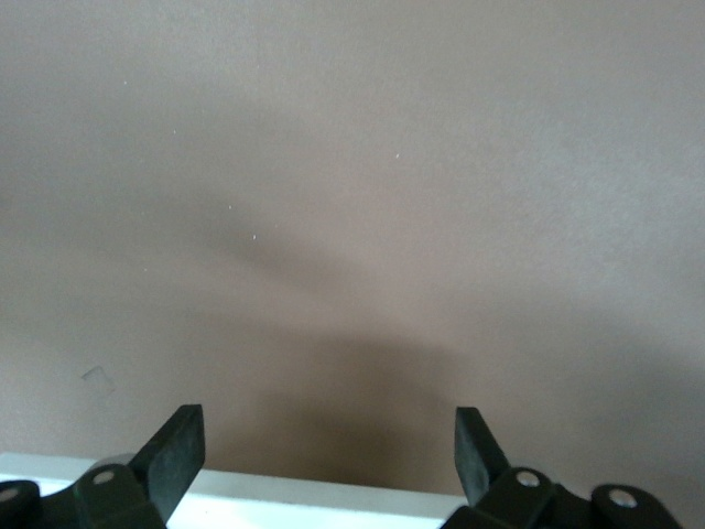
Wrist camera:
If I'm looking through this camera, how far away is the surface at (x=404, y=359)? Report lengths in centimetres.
It's roughly 30.6 centimetres from the lens.
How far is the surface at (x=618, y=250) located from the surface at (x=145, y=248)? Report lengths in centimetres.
Approximately 31.9 centimetres.
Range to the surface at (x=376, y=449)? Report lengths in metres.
Estimated at 0.327 metres.
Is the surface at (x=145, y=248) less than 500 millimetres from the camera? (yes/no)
yes
